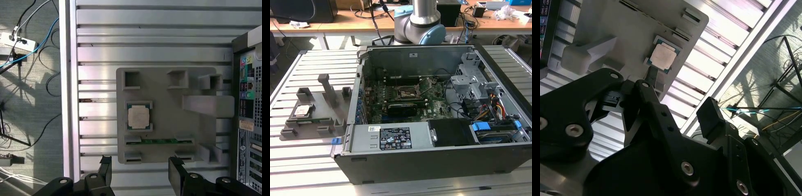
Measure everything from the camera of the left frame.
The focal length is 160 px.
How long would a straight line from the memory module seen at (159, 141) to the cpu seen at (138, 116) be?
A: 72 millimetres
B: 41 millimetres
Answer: A
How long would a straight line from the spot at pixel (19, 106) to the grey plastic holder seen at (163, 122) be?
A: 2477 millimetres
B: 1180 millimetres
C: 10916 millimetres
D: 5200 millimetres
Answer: B
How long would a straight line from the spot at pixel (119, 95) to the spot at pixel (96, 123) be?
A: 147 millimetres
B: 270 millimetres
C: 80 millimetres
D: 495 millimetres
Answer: C
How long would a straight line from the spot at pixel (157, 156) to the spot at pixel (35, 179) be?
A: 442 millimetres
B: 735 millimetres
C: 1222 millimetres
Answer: C
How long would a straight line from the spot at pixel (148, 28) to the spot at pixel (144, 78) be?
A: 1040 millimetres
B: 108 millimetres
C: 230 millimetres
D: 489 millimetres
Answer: B
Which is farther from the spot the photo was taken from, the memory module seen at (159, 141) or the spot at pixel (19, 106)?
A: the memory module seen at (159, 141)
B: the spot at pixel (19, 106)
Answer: B
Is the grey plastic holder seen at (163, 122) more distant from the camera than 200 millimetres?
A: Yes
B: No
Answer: A
